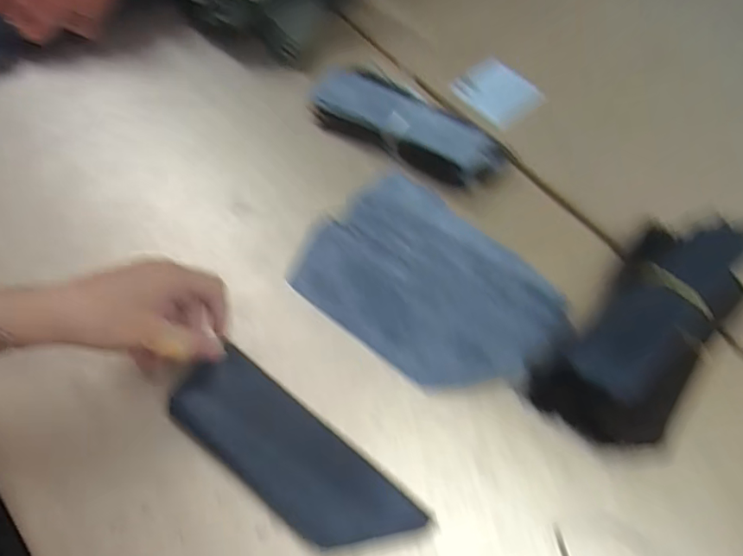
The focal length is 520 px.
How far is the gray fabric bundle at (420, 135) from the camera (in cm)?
53.8
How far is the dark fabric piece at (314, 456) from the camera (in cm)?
37.8
